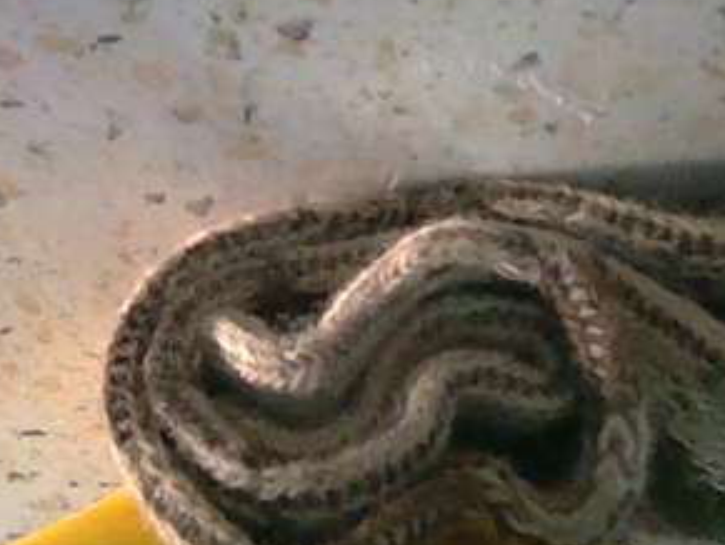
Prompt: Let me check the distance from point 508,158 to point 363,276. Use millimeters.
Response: 15 millimeters

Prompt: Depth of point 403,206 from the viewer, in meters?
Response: 0.081 meters

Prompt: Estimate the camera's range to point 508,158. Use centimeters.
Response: 7.8 centimeters

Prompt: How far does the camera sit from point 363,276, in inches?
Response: 3.0 inches

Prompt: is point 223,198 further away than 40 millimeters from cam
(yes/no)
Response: yes

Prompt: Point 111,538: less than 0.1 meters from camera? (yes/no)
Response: yes

